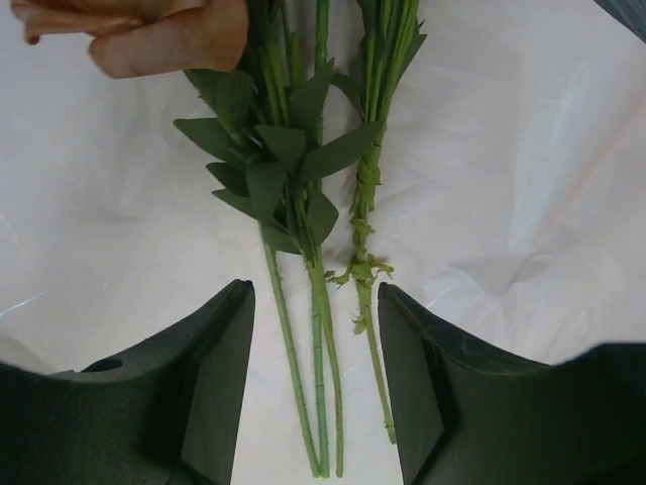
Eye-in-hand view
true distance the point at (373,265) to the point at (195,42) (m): 0.14
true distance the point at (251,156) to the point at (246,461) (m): 0.22
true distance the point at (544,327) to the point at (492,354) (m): 0.20
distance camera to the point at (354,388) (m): 0.25
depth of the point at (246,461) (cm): 26
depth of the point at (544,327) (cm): 25
